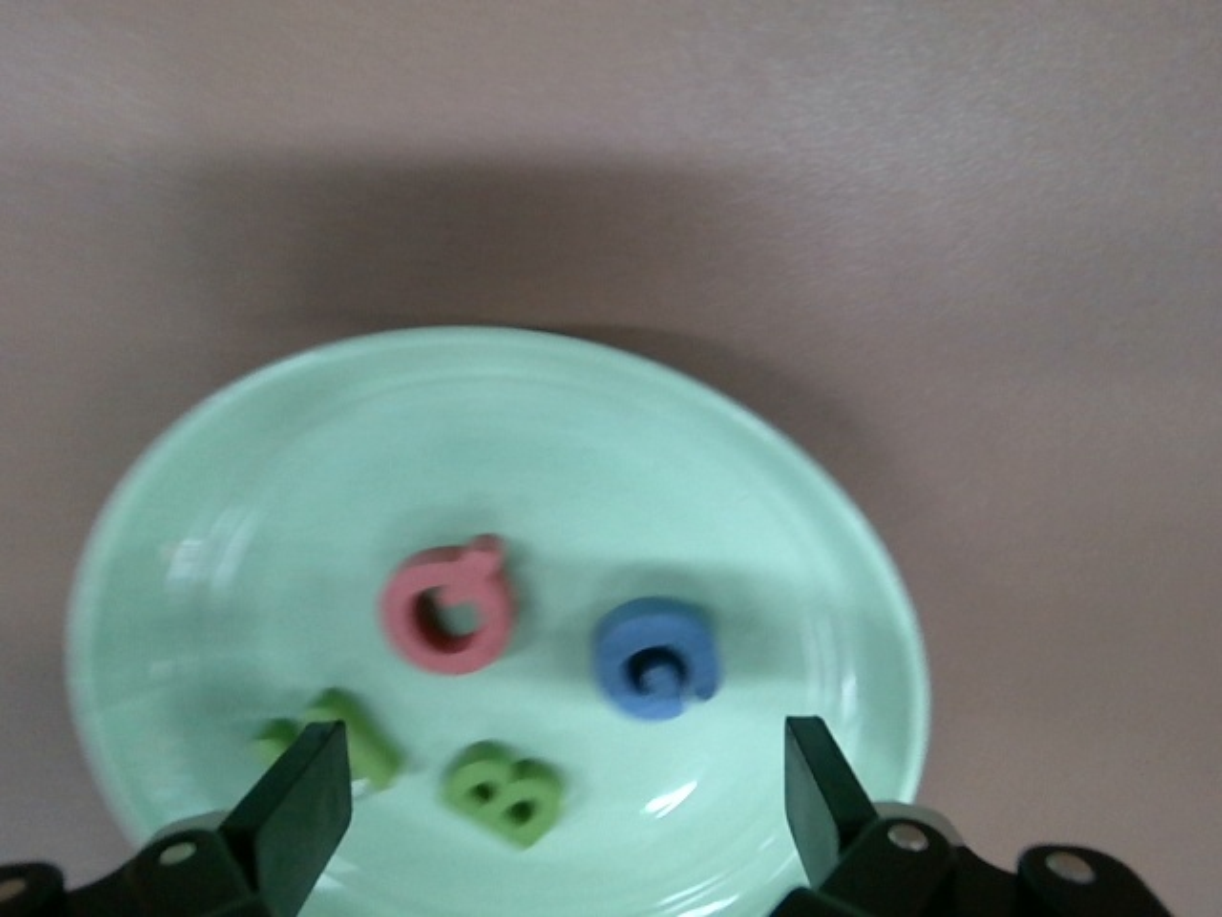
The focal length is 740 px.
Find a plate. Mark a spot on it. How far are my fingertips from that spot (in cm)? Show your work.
Where the fingertips would meet: at (566, 730), depth ≈ 16.4 cm
Plate: at (243, 553), depth ≈ 17.9 cm
Ahead = object depth − fingertip depth = 17.9 − 16.4 = 1.5 cm
Right of the fingertips ≈ -8.0 cm
Down from the fingertips ≈ -3.8 cm
Straight-line distance = √(ahead² + right² + down²) = √(1.5² + (-8.0)² + (-3.8)²) = 9.0 cm
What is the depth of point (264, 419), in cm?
15.5
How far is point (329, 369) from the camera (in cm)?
14.7
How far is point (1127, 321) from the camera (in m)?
0.158
